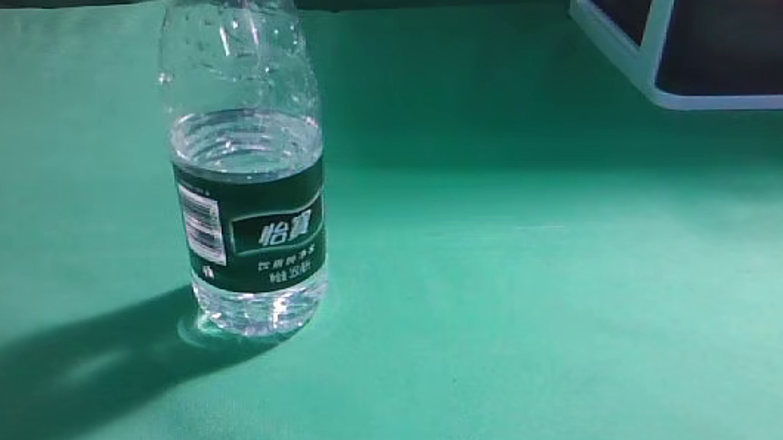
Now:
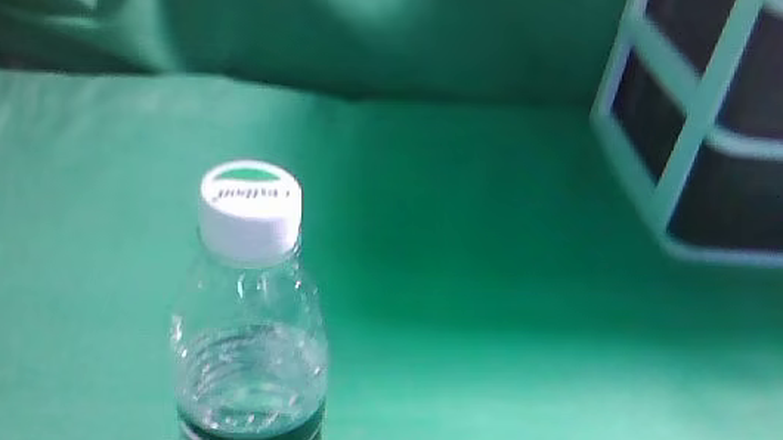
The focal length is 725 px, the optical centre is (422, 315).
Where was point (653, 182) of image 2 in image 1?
[637, 42]
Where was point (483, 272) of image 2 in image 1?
[475, 130]
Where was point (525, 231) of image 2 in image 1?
[513, 98]
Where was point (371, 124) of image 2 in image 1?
[351, 29]
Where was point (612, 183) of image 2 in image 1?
[597, 59]
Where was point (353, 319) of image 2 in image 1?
[349, 171]
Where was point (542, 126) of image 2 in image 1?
[522, 21]
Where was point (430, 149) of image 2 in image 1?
[412, 44]
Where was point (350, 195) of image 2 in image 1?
[336, 81]
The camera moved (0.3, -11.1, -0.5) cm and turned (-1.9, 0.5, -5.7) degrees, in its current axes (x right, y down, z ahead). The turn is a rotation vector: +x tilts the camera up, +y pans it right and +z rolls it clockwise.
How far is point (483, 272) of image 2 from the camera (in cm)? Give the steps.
In image 1: (475, 130)
Lens distortion: small
With the camera's turn undone = (475, 130) rotated by (1.9, -0.5, 5.7) degrees = (489, 110)
Shift in y = 110 - 272 = -162 px
Pixels from centre = 110 - 315 = -205 px
Depth = (focal length × move down - pixels from centre × move ahead) / shift = (725 × (-11.1) - (-205) × (-0.5)) / (-162) = (-8047.5 - 102.5) / (-162) = -8150 / (-162) = 50.3 cm
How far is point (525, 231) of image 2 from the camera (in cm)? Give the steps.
In image 1: (513, 98)
Lens distortion: small
With the camera's turn undone = (513, 98) rotated by (1.9, -0.5, 5.7) degrees = (530, 82)
Shift in y = 82 - 231 = -149 px
Pixels from centre = 82 - 315 = -233 px
Depth = (focal length × move down - pixels from centre × move ahead) / shift = (725 × (-11.1) - (-233) × (-0.5)) / (-149) = (-8047.5 - 116.5) / (-149) = -8164 / (-149) = 54.8 cm
